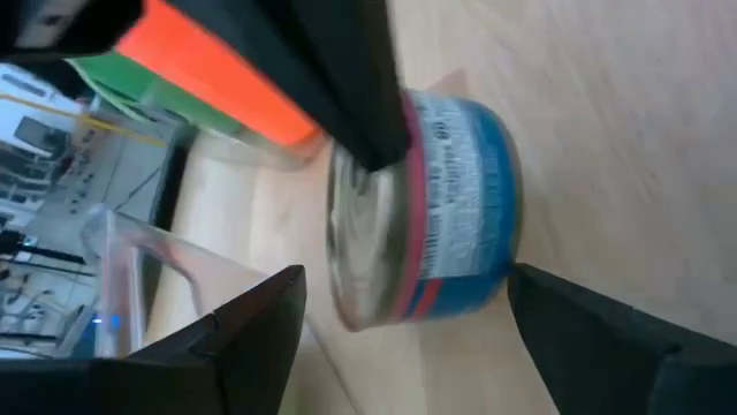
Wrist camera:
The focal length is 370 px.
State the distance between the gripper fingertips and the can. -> 24 mm
